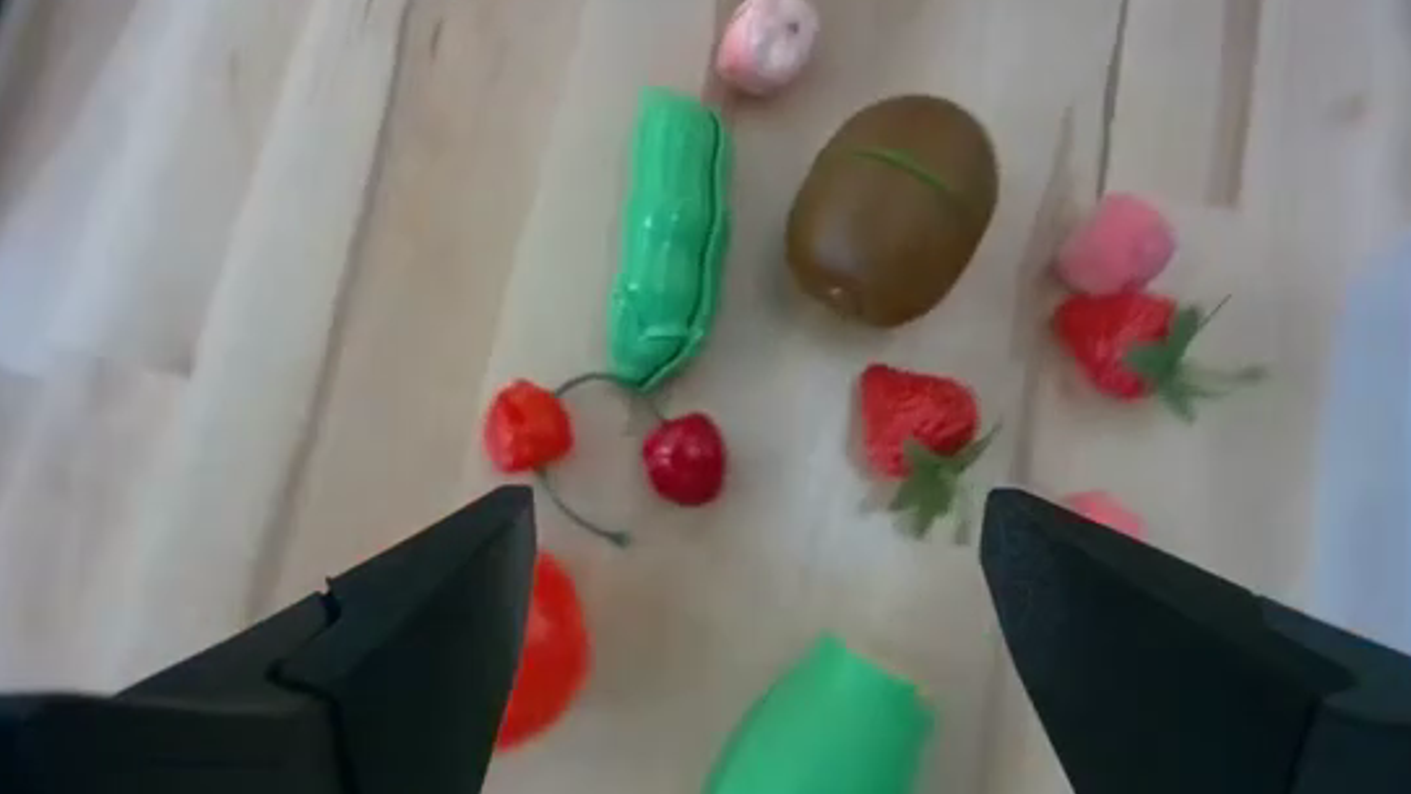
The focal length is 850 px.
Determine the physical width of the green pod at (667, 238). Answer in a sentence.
That'd be about 30 mm.

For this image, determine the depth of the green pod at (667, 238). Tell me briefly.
236 mm, roughly.

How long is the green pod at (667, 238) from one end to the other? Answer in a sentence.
It comes to about 85 mm.

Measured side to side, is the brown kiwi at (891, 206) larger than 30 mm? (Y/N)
Y

